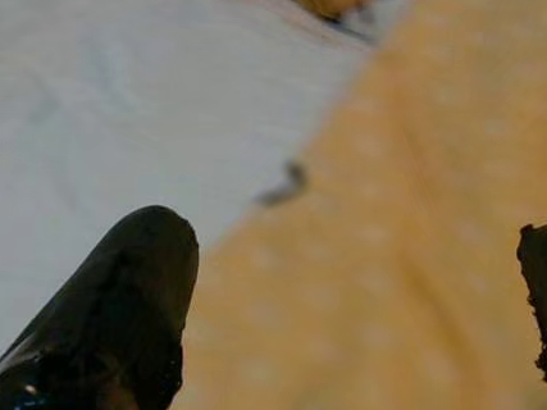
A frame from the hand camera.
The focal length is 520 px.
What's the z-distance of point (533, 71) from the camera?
10.2 in
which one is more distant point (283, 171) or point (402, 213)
Point (283, 171)
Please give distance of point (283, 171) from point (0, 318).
6.0 in
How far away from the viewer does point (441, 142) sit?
10.0 in
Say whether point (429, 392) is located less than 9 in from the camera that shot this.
Yes
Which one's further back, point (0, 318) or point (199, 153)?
Point (199, 153)
